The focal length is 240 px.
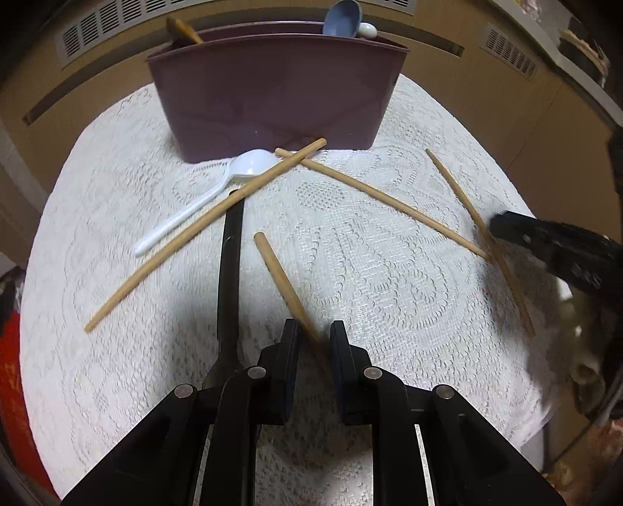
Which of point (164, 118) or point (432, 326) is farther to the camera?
point (164, 118)

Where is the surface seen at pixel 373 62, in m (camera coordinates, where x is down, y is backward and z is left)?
(-0.140, -0.119, -0.042)

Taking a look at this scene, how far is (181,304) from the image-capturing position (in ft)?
0.41

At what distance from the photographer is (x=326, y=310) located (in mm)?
134

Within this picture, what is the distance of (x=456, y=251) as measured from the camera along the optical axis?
161 mm

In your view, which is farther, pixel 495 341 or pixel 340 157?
pixel 340 157

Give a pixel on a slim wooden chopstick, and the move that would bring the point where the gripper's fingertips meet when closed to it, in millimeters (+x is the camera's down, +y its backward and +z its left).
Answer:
(285, 284), offset (-22, -7, 15)

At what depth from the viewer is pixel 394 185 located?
0.18m

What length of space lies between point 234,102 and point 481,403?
0.27 metres

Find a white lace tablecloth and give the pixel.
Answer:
(389,273)

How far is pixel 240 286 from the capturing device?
0.443 ft

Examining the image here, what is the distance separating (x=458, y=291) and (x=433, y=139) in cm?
18.9

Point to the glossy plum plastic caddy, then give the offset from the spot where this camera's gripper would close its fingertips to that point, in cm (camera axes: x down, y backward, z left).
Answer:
(273, 93), offset (-15.3, -0.4, 2.7)

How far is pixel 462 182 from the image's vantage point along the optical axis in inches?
7.86

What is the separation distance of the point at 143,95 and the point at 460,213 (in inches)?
17.49

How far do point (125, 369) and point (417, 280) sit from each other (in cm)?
19.6

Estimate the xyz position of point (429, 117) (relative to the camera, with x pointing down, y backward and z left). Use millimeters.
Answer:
(-199, -254, -160)

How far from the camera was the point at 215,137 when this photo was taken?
158 mm

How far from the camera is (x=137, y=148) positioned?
18.4 cm

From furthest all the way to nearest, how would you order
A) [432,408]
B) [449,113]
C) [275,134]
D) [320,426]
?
[449,113]
[275,134]
[320,426]
[432,408]
